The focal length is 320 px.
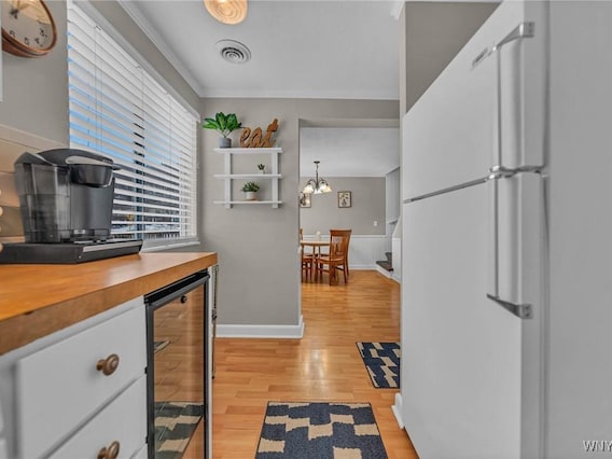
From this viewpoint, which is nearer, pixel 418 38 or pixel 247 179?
pixel 418 38

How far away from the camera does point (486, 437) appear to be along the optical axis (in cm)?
86

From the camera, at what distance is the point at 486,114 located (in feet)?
2.71

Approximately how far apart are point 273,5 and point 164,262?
1.70m

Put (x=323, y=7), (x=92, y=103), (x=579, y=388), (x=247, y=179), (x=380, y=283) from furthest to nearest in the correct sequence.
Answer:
(x=380, y=283) > (x=247, y=179) > (x=323, y=7) > (x=92, y=103) > (x=579, y=388)

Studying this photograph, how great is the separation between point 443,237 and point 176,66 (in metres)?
2.43

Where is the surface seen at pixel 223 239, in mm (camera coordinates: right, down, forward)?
(-820, 101, 3152)

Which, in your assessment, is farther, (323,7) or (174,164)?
(174,164)

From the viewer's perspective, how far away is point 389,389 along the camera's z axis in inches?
83.7

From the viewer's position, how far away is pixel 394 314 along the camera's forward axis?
156 inches

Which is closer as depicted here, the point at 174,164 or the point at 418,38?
the point at 418,38

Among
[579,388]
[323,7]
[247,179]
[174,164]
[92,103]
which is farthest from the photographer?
[247,179]

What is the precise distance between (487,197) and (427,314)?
672mm

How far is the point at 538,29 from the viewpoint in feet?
2.33

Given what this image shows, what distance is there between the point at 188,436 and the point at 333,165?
6.22 metres

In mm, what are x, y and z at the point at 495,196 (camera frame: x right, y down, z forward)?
(450, -78, 764)

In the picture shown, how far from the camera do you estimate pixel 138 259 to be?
1.10 meters

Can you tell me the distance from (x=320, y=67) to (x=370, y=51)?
441 millimetres

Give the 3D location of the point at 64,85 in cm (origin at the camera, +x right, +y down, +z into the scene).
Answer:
(-104, -62, 135)

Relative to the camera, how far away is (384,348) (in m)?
2.83

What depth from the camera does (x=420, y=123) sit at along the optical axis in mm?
1385

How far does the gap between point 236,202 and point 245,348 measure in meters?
1.34

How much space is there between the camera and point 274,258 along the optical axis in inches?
124
